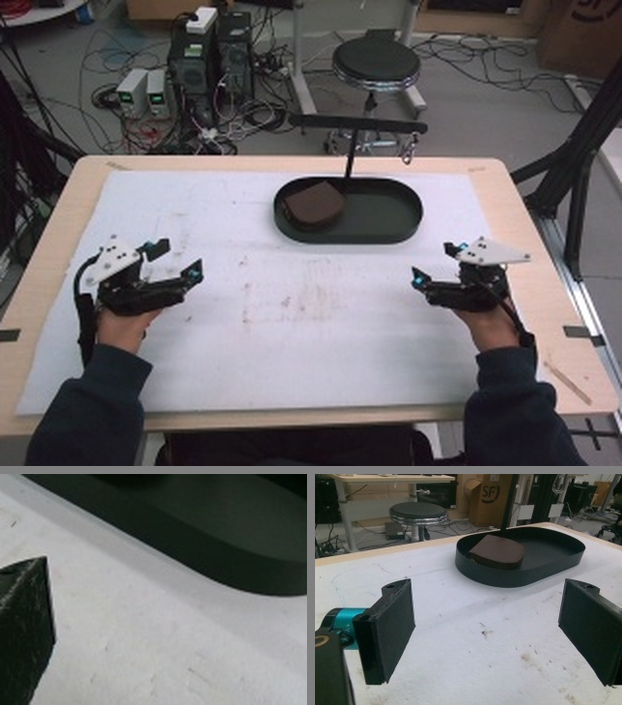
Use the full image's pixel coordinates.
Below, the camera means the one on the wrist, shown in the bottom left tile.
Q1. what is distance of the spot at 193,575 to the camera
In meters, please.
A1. 0.242 m

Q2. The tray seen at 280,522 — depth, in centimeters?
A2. 28.9 cm

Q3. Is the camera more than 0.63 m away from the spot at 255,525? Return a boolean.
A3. false

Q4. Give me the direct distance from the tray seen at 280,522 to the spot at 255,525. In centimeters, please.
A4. 2.2 cm

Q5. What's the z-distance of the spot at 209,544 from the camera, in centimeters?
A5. 22.6 cm

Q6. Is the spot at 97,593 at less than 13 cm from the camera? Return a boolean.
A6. false

